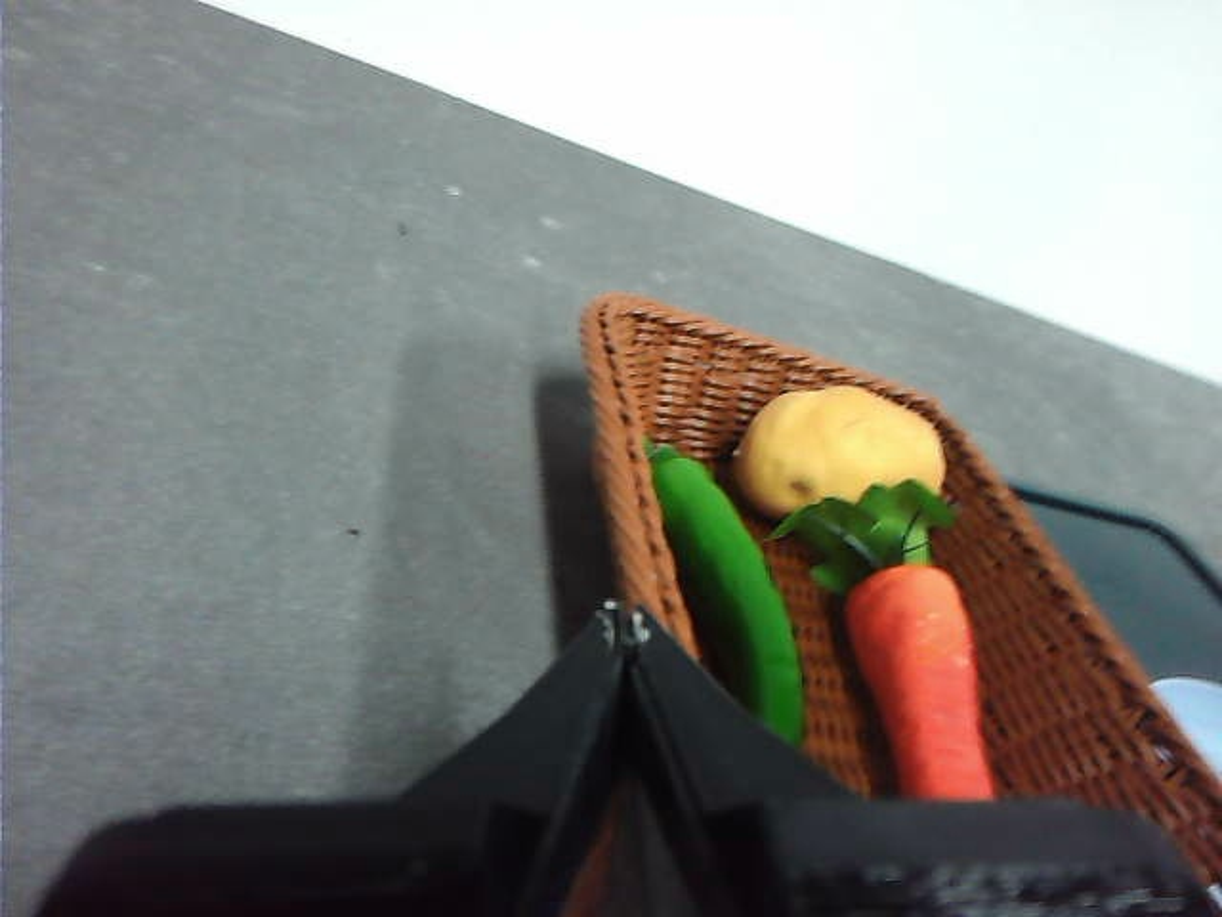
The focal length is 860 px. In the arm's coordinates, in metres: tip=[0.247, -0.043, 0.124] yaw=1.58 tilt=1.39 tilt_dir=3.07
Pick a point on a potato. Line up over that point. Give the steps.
Potato: at (841, 447)
Going straight down, the gripper lands: below the image
Offset right in the image ≈ 0.114 m
Offset up in the image ≈ 0.198 m
Image right, in the arm's axes = (cos(yaw), sin(yaw)) = (cos(1.58), sin(1.58)) = (-0.009, 1.000)
Image up, in the arm's axes = (-sin(yaw), cos(yaw)) = (-1.000, -0.009)
Move = offset right * image right + offset up * image up = 0.114 * (-0.009, 1.000) + 0.198 * (-1.000, -0.009) = (-0.199, 0.112) m
New position = tip + move = (0.247, -0.043) + (-0.199, 0.112) = (0.048, 0.069) m
Length of the move = sqrt((-0.199)^2 + 0.112^2) = 0.228 m
Lined up before the move (within 0.02 m)? 0.228 >= 0.02, so no
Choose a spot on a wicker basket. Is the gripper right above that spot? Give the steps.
Wicker basket: at (631, 447)
Going straight down, the gripper lands: below the image
Offset right in the image ≈ 0.023 m
Offset up in the image ≈ 0.142 m
Image right, in the arm's axes = (cos(yaw), sin(yaw)) = (cos(1.58), sin(1.58)) = (-0.009, 1.000)
Image up, in the arm's axes = (-sin(yaw), cos(yaw)) = (-1.000, -0.009)
Move = offset right * image right + offset up * image up = 0.023 * (-0.009, 1.000) + 0.142 * (-1.000, -0.009) = (-0.142, 0.022) m
New position = tip + move = (0.247, -0.043) + (-0.142, 0.022) = (0.105, -0.021) m
Length of the move = sqrt((-0.142)^2 + 0.022^2) = 0.144 m
Lined up (within 0.02 m)? 0.144 >= 0.02, so no
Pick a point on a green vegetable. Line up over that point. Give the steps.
Green vegetable: at (726, 581)
Going straight down, the gripper lands: below the image
Offset right in the image ≈ 0.069 m
Offset up in the image ≈ 0.125 m
Image right, in the arm's axes = (cos(yaw), sin(yaw)) = (cos(1.58), sin(1.58)) = (-0.009, 1.000)
Image up, in the arm's axes = (-sin(yaw), cos(yaw)) = (-1.000, -0.009)
Move = offset right * image right + offset up * image up = 0.069 * (-0.009, 1.000) + 0.125 * (-1.000, -0.009) = (-0.126, 0.068) m
New position = tip + move = (0.247, -0.043) + (-0.126, 0.068) = (0.121, 0.025) m
Length of the move = sqrt((-0.126)^2 + 0.068^2) = 0.143 m
Lined up before the move (within 0.02 m)? 0.143 >= 0.02, so no
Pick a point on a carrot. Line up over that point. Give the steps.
Carrot: at (915, 661)
Going straight down, the gripper lands: below the image
Offset right in the image ≈ 0.134 m
Offset up in the image ≈ 0.110 m
Image right, in the arm's axes = (cos(yaw), sin(yaw)) = (cos(1.58), sin(1.58)) = (-0.009, 1.000)
Image up, in the arm's axes = (-sin(yaw), cos(yaw)) = (-1.000, -0.009)
Move = offset right * image right + offset up * image up = 0.134 * (-0.009, 1.000) + 0.110 * (-1.000, -0.009) = (-0.111, 0.133) m
New position = tip + move = (0.247, -0.043) + (-0.111, 0.133) = (0.136, 0.090) m
Length of the move = sqrt((-0.111)^2 + 0.133^2) = 0.173 m
Lined up before the move (within 0.02 m)? 0.173 >= 0.02, so no
